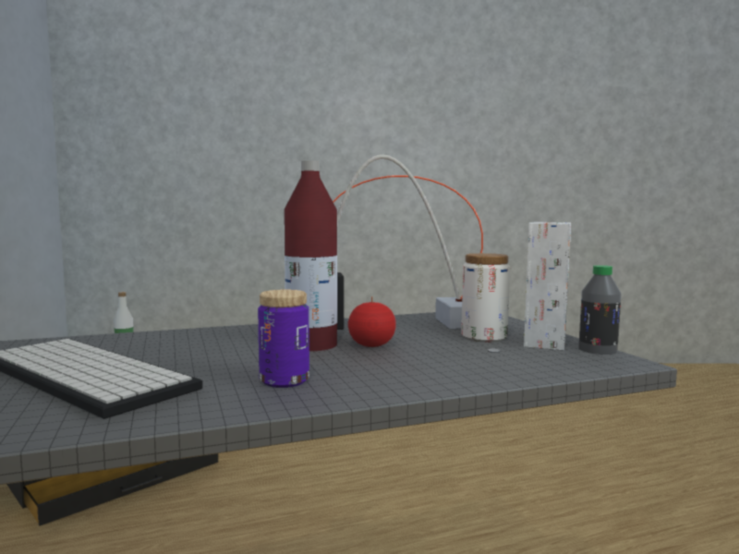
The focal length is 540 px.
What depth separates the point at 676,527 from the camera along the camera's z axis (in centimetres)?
186.8

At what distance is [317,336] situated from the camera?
89.0cm

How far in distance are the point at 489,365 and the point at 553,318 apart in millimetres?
168

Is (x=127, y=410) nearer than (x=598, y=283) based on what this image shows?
Yes

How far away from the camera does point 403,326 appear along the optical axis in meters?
1.088

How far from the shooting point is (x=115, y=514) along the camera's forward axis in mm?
1926

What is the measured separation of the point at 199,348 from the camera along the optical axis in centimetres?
90.5

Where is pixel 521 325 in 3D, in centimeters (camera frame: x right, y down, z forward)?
(31.0, 9.9, 110.3)

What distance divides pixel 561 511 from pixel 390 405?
1.631 m

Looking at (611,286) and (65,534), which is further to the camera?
(65,534)

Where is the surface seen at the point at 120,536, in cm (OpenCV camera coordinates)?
(-82.6, 86.3, 179.6)

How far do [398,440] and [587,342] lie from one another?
1807 millimetres

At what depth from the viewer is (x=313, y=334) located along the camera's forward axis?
0.888 metres

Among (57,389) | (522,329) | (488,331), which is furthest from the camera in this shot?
(522,329)

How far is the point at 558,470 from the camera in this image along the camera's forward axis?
227.6cm

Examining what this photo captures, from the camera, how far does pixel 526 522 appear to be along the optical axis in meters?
1.896

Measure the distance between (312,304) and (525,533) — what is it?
1400mm
